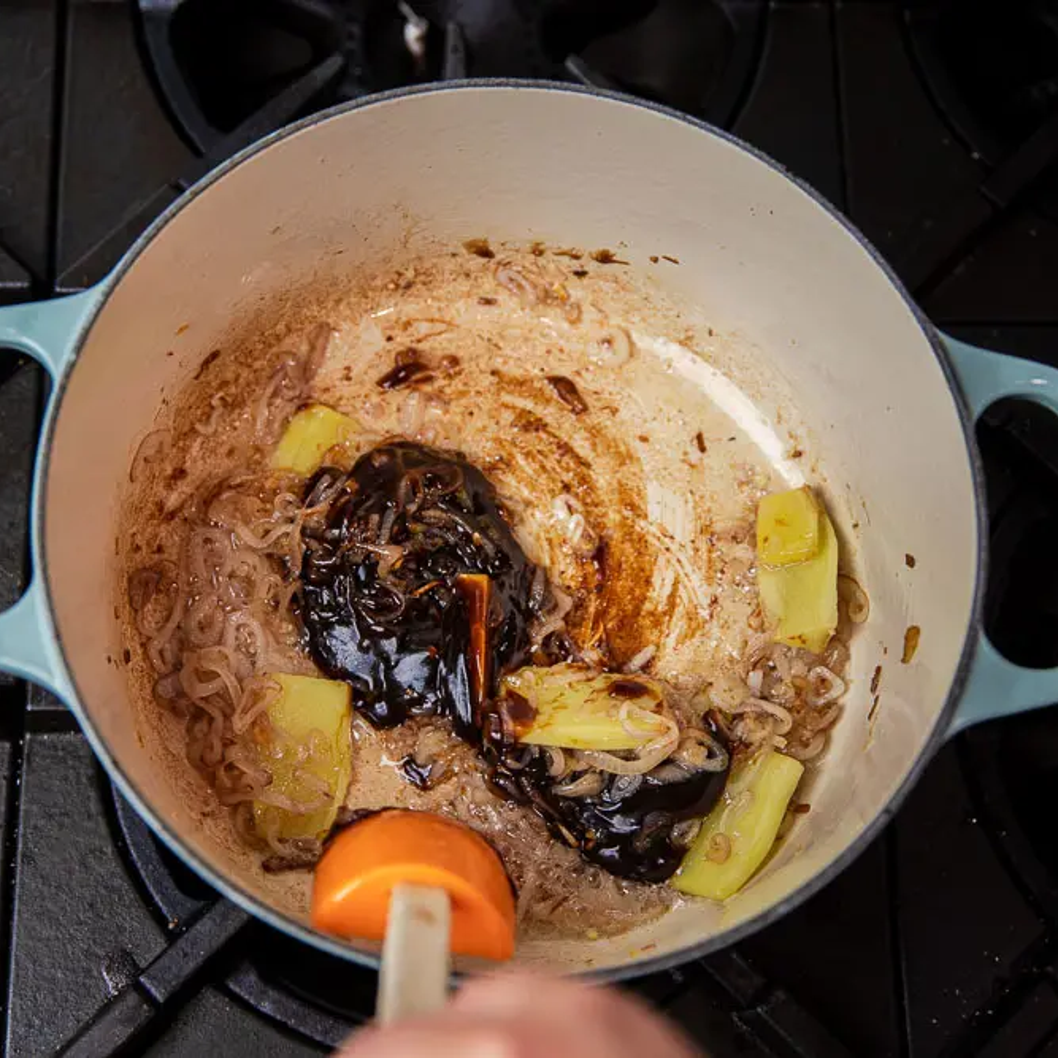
How wide should I open the fingers to get around the pot rim? Answer in inches. Answer in JSON.
Answer: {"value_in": 9.8}
How wide should I open the fingers to get around the wooden spatula handle at (414, 952)? Answer in inches. Answer in JSON.
Answer: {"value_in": 0.7}
How wide should I open the fingers to get around the orange silicone spatula? Answer in inches. Answer in JSON.
Answer: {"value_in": 2.3}
What is the distance between the camera and the pot rim? Answer in inches. Answer in JSON.
Answer: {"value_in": 16.3}
